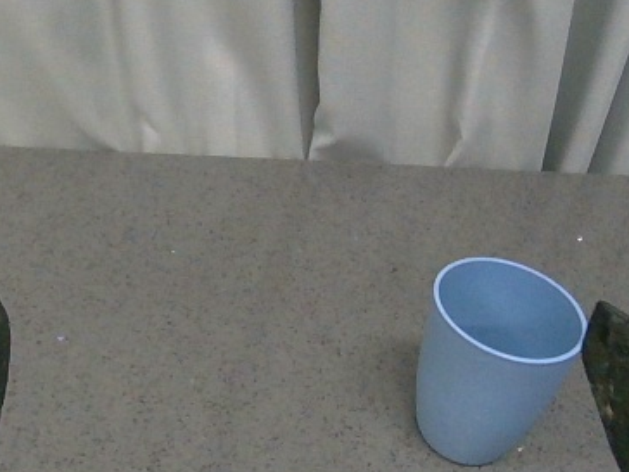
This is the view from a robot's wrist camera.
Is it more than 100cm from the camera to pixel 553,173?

no

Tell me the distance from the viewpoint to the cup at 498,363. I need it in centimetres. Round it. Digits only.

35

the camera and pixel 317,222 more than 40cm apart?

yes

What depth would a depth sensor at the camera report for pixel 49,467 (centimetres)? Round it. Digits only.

38

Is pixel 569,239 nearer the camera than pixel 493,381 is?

no

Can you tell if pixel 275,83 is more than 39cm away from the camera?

yes

